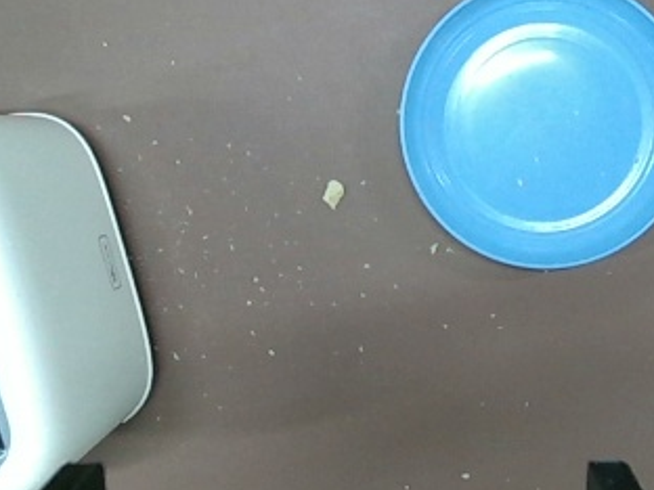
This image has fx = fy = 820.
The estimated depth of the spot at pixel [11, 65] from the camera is 23.5in.
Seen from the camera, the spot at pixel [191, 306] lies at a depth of 23.8in.
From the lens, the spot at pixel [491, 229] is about 22.0in away.
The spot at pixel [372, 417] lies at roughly 23.6in from the camera.
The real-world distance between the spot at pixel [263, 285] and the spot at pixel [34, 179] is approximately 6.9in.
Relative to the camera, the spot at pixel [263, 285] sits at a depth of 23.5in.
